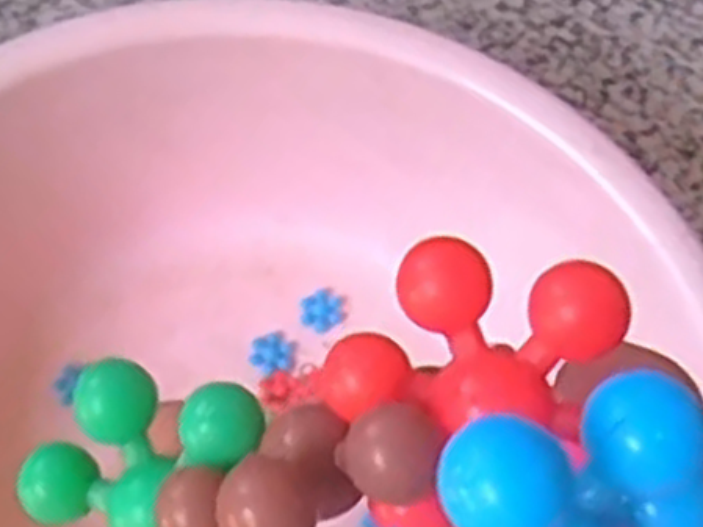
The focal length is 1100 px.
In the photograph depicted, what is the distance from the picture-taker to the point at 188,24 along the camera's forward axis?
22.67 inches

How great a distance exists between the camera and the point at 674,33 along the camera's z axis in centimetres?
80.7

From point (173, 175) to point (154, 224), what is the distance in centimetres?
3.9

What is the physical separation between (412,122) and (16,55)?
220 mm

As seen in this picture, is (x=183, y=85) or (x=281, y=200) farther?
(x=281, y=200)

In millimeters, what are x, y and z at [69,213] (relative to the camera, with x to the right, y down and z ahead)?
(-170, -30, 654)

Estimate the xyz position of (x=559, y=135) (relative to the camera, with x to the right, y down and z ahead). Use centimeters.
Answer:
(10.7, -6.6, 57.0)

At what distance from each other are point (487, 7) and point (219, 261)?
0.280 m

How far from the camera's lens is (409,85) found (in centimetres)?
59.6

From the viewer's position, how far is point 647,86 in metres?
0.785

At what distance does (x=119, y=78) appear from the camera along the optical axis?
59.4 cm

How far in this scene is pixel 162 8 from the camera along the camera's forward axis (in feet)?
1.876

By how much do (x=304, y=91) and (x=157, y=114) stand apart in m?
0.085

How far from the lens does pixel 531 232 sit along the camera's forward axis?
0.671m

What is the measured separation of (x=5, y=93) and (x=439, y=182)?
0.254 metres

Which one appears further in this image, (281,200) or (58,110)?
(281,200)

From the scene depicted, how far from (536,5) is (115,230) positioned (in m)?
0.355

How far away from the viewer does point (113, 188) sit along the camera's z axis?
65.2cm

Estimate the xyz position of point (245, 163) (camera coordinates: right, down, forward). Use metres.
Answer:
(-0.064, -0.060, 0.652)

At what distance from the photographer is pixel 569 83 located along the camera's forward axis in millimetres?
783
